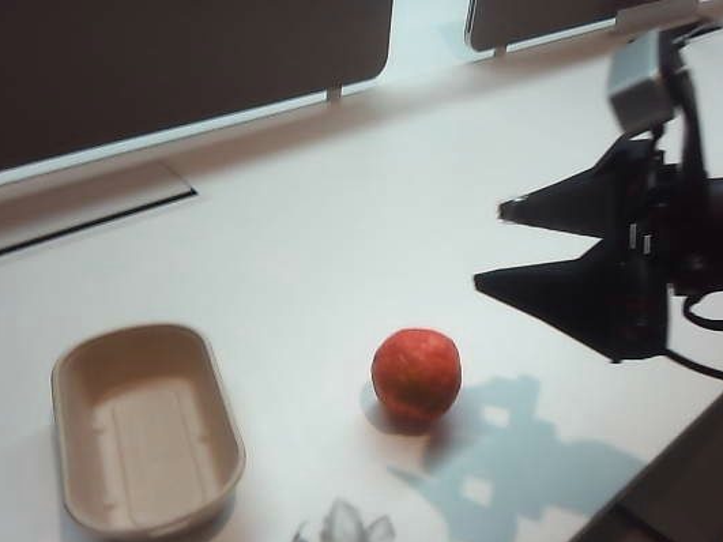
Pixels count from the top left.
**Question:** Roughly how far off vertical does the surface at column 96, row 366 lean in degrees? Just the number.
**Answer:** 18

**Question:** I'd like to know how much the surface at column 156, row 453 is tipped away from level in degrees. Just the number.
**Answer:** 1

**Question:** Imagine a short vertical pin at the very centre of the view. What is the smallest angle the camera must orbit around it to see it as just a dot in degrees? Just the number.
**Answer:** 53

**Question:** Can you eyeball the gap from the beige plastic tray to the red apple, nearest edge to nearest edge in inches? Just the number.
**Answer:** 4.3

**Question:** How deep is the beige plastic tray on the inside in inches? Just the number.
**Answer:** 1.9

